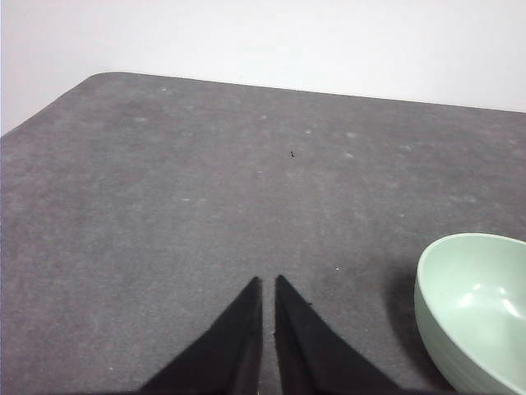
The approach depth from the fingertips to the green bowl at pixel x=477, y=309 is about 133 millimetres.
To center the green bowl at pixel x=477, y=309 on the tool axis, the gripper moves 158 millimetres to the right and 108 millimetres down.
